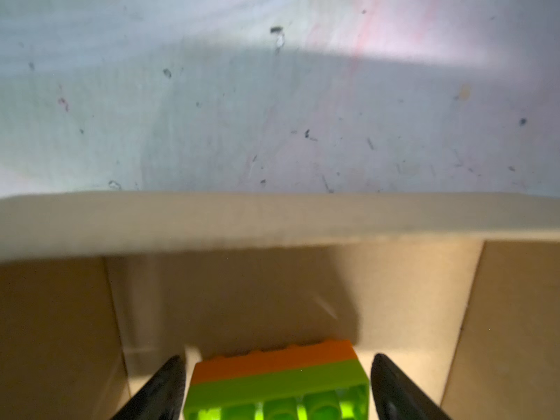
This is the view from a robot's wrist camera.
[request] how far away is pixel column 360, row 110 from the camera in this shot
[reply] 4.3 inches
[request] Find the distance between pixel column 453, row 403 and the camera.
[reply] 4.5 inches
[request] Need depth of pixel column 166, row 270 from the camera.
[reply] 4.0 inches
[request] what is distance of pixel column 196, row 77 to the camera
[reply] 4.0 inches
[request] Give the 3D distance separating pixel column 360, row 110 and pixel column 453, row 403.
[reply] 5.6 inches
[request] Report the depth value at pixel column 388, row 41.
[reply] 4.3 inches
